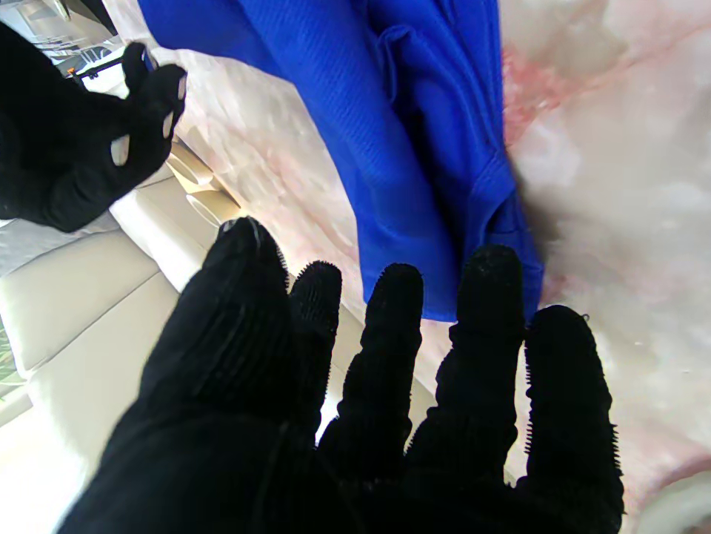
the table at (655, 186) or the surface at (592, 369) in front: the surface at (592, 369)
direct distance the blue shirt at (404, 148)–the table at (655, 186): 10.0 centimeters
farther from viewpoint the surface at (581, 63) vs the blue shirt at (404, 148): the blue shirt at (404, 148)
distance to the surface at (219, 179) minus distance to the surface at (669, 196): 51.7 centimeters
